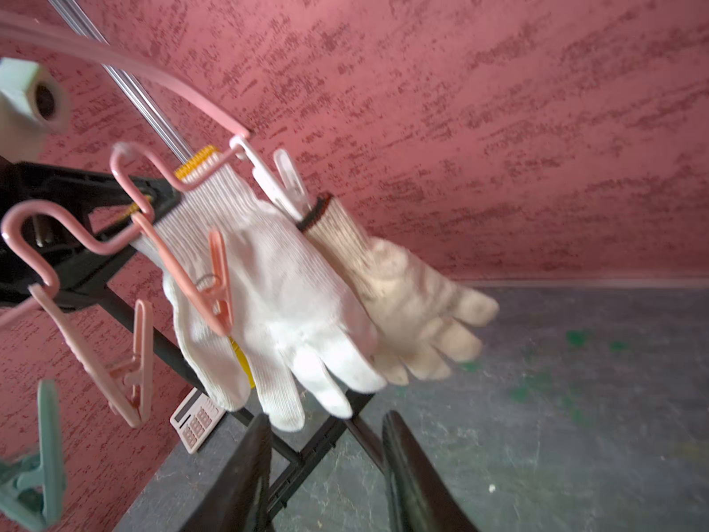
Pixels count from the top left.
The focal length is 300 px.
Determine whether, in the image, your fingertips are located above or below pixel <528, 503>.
above
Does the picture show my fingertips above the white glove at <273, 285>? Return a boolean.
false
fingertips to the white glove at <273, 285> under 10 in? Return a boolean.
true
